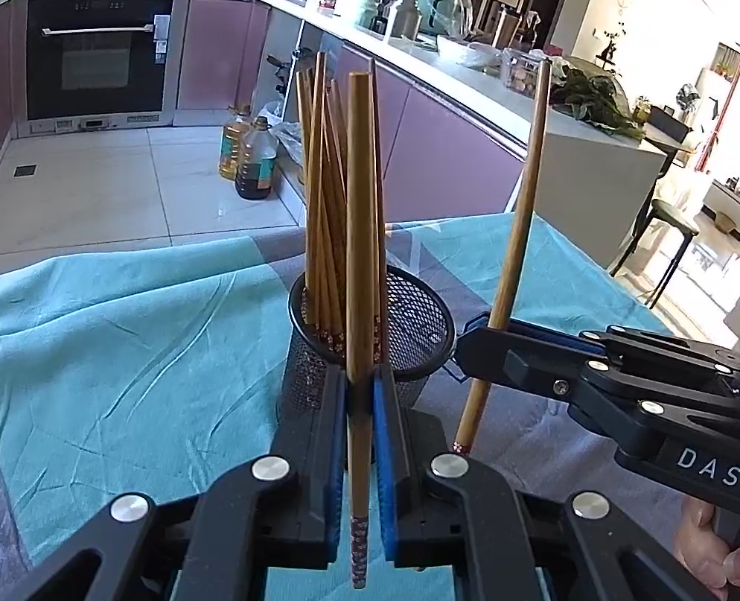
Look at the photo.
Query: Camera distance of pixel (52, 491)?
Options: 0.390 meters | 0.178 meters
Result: 0.178 meters
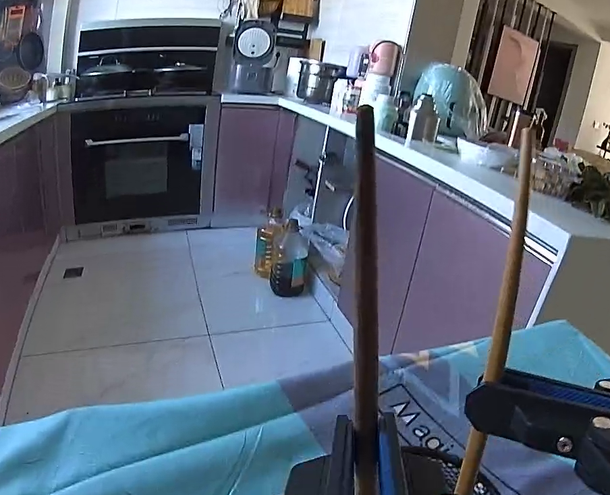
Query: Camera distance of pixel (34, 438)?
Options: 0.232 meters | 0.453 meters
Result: 0.232 meters
